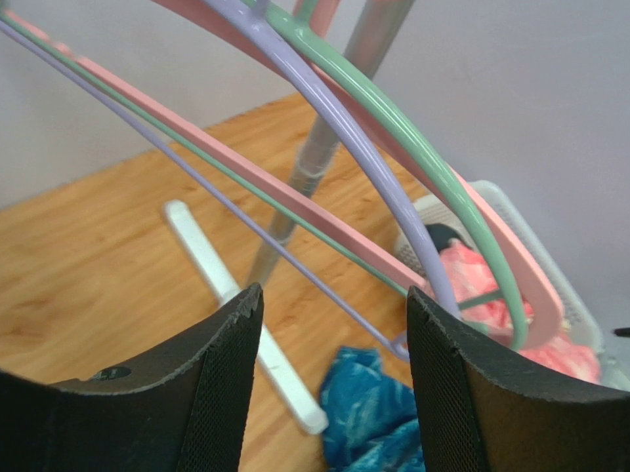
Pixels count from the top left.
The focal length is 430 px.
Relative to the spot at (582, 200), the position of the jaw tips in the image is lower.
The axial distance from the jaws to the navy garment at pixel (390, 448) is 5 cm.
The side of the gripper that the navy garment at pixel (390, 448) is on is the right.
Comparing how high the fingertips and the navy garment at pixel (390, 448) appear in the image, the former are higher.
